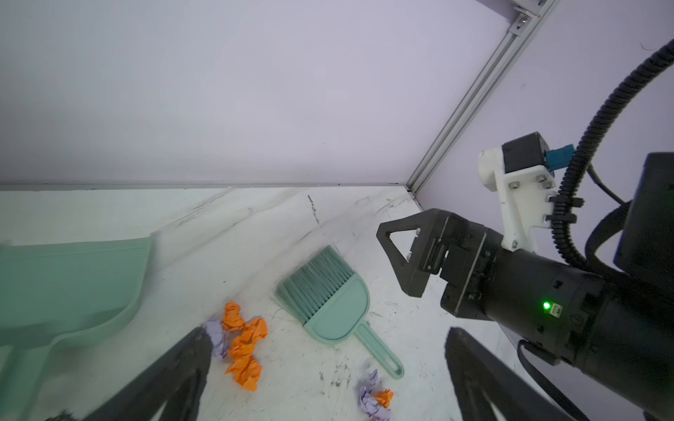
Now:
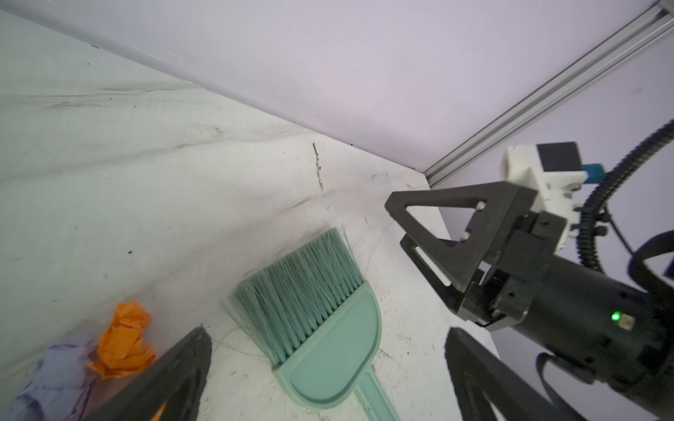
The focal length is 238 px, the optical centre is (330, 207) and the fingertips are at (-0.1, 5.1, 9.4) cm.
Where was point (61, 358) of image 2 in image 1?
[213, 324]
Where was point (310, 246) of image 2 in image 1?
[314, 260]
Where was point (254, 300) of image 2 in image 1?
[286, 293]
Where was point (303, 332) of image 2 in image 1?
[316, 305]
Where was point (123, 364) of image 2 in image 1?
[234, 324]
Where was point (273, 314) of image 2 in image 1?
[298, 298]
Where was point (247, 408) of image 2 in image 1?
[292, 345]
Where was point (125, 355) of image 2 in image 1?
[234, 320]
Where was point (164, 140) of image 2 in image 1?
[225, 224]
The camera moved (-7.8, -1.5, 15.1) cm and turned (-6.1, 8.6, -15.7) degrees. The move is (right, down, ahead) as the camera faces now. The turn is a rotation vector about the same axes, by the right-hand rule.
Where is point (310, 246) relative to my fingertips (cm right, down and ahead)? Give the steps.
Match in image 1: (314, 260)
Lens distortion: small
With the camera's turn undone = (314, 260) rotated by (6.1, -8.6, 15.7) degrees = (268, 224)
Parallax in x = 268 - 310 = -42 px
Pixels from centre = 268 - 330 = -62 px
Depth = (focal length * move right - pixels from centre * move ahead) / parallax = (238 * (-7.8) - (-62) * 15.1) / (-42) = (-1856.4 - (-936.2)) / (-42) = -920.2 / (-42) = 21.9 cm
Right of the camera ≈ -1.9 cm
Down from the camera ≈ 3.4 cm
Offset = (right, down, depth) - fingertips = (-1.9, 3.4, 21.9) - (-0.1, 5.1, 9.4) = (-1.8, -1.7, 12.5) cm
Between the fingers? no
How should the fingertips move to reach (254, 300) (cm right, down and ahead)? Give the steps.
Match in image 1: (286, 293)
Lens distortion: small, but non-square pixels can throw off triangulation
Depth ≈ 17.2 cm
Right of the camera ≈ -5.5 cm
Down from the camera ≈ 6.3 cm
Offset = (right, down, depth) - fingertips = (-5.5, 6.3, 17.2) - (-0.1, 5.1, 9.4) = (-5.4, 1.2, 7.8) cm
Between the fingers? no
